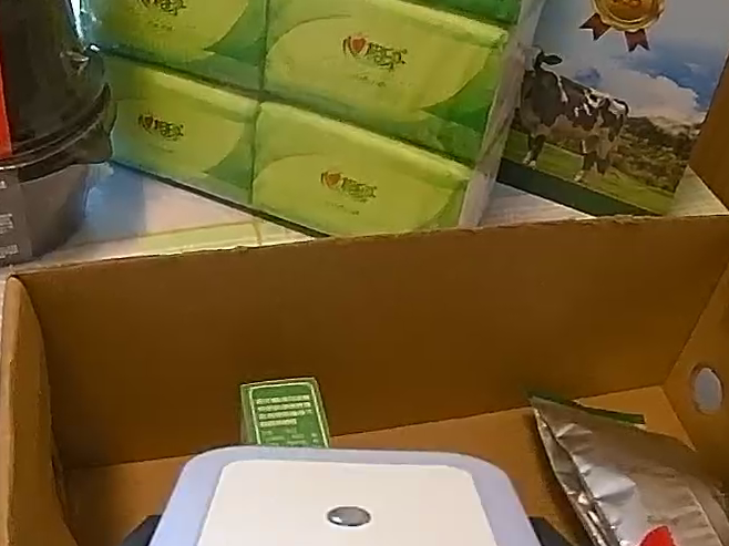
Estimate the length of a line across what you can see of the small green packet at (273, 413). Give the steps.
Actual size ≈ 3.3 cm
Endpoints: (241, 414), (326, 412)
Apparent size = √((326 - 241)² + (414 - 412)²) = 85 px
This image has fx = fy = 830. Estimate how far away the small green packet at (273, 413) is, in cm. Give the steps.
Distance = focal length × actual size / apparent size = 830 × 3.3 / 85 = 32.2 cm
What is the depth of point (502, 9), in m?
0.373
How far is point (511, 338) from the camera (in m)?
0.386
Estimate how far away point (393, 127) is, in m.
0.439
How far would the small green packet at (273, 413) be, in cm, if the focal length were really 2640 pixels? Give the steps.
Distance = focal length × actual size / apparent size = 2640 × 3.3 / 85 = 102.5 cm
